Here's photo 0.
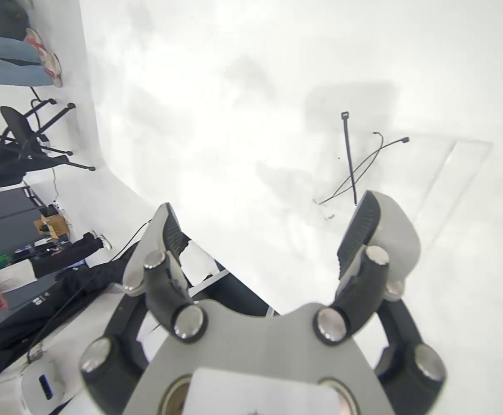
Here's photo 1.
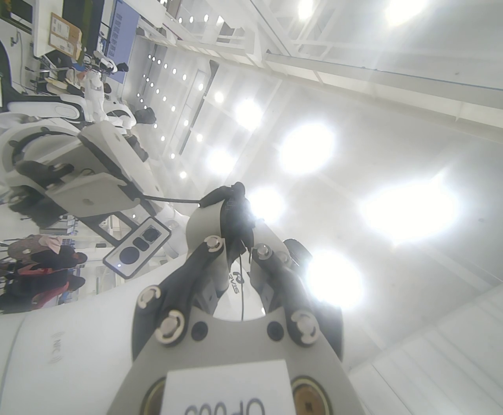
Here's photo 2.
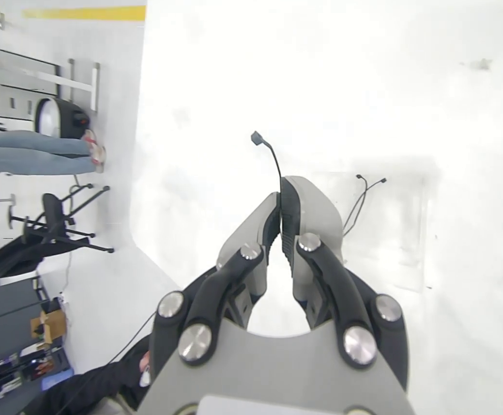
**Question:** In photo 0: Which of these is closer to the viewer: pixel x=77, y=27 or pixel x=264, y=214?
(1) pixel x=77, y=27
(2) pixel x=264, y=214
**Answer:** (2) pixel x=264, y=214

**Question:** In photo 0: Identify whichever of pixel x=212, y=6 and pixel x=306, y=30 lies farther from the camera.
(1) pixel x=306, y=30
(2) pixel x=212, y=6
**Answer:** (2) pixel x=212, y=6

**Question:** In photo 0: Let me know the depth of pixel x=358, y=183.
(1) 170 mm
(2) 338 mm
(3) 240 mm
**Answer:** (1) 170 mm

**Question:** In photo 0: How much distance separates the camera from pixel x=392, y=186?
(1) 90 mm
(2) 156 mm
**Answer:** (2) 156 mm

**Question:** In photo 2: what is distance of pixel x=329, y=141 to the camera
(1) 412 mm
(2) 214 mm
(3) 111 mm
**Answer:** (2) 214 mm

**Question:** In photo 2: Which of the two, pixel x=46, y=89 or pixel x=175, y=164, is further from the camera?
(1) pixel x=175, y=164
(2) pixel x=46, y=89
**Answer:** (2) pixel x=46, y=89

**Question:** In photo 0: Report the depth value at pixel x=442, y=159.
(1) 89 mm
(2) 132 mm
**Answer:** (2) 132 mm

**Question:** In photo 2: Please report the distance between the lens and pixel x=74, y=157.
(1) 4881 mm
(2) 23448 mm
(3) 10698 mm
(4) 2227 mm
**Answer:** (4) 2227 mm

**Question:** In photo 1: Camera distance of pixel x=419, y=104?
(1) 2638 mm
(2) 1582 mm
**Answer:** (1) 2638 mm

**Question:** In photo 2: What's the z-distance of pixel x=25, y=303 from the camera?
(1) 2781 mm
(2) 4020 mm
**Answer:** (2) 4020 mm

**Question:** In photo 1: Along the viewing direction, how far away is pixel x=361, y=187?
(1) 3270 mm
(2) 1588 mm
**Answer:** (1) 3270 mm

